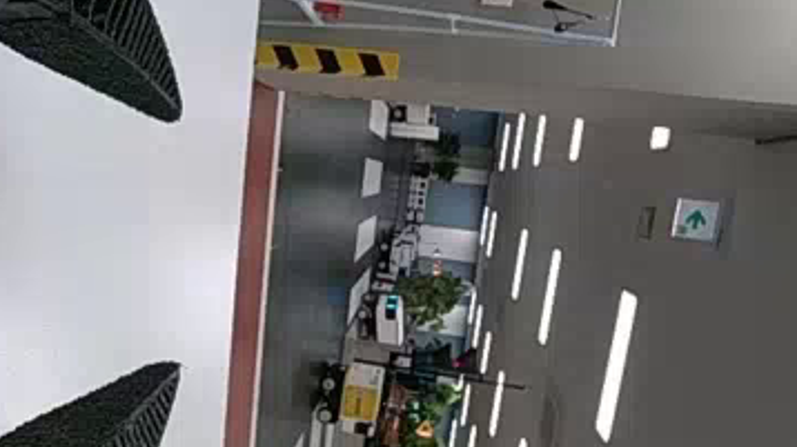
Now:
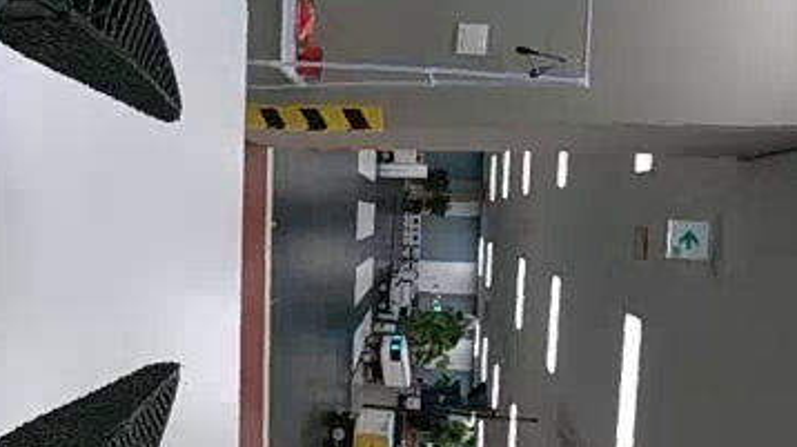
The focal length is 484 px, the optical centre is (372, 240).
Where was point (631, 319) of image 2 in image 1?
[627, 297]
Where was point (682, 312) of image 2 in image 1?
[679, 292]
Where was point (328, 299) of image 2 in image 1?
[328, 255]
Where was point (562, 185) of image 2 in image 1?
[573, 158]
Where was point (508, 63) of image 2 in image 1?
[533, 16]
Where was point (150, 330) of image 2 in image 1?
[145, 213]
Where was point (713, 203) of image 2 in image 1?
[725, 184]
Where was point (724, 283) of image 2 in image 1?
[726, 266]
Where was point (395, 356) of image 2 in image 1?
[390, 315]
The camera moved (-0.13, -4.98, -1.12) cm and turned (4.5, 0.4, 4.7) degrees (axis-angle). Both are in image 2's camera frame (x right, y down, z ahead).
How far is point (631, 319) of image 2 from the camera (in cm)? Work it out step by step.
Same point in image 1: (627, 297)
Lens distortion: small
Without the rotation = (627, 297) rotated by (-4.5, -0.4, -4.7) degrees = (631, 314)
Disparity in y = 314 − 319 = -5 px, too small to triangulate
Estimated depth ≈ 388.1 cm
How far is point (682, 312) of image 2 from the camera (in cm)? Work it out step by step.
Same point in image 1: (679, 292)
Lens distortion: small
Without the rotation = (679, 292) rotated by (-4.5, -0.4, -4.7) degrees = (682, 305)
Disparity in y = 305 − 312 = -7 px, too small to triangulate
Estimated depth ≈ 318.3 cm
